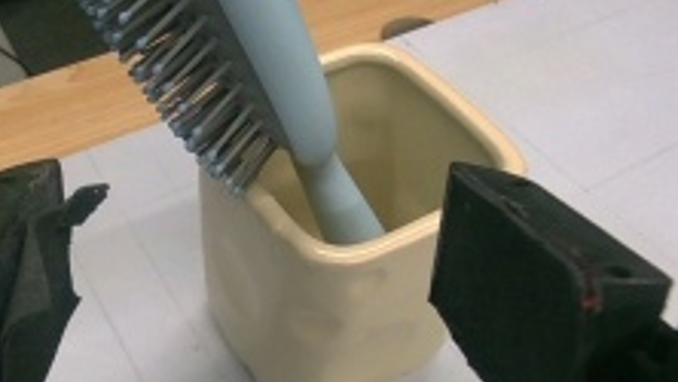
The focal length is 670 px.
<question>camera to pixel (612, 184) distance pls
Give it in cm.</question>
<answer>36.9 cm</answer>
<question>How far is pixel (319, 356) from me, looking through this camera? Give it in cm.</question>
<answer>20.9 cm</answer>
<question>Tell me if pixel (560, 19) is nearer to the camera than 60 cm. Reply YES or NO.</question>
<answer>YES</answer>
